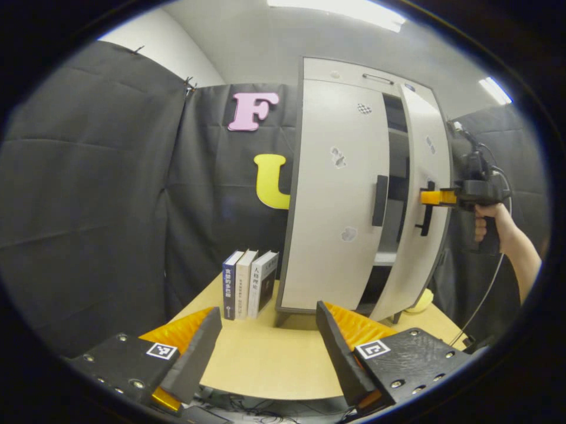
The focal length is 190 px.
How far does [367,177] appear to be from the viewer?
39.6 centimetres

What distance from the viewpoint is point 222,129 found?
81.7cm

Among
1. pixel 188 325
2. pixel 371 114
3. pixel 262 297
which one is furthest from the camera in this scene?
pixel 262 297

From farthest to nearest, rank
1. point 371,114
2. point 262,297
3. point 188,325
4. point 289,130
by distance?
point 289,130 > point 262,297 > point 371,114 > point 188,325

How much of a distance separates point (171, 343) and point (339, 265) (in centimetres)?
40.9

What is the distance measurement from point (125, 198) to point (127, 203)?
0.091 ft

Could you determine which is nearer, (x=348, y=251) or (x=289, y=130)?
(x=348, y=251)

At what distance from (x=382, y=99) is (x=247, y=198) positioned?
27.21 inches

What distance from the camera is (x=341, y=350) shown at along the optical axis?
7.7cm

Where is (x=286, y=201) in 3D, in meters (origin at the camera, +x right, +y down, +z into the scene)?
(0.015, -0.051, 0.820)

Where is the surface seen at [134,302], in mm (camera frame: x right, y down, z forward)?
(-647, 461, 541)

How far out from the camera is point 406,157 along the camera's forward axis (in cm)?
37.6

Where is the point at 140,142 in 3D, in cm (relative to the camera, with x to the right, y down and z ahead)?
(-60.4, -34.7, 58.8)

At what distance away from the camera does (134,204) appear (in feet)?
1.96

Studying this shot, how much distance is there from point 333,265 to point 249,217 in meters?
0.51

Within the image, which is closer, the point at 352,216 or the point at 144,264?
the point at 352,216

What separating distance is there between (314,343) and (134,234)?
79.5 centimetres

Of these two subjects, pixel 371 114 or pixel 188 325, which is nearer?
pixel 188 325

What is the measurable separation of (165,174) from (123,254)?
47.1 centimetres

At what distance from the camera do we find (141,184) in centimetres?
62.4

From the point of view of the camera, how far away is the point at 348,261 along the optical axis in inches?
16.55

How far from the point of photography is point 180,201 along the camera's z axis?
2.638 ft

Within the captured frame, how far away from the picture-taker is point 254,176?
83.0 cm
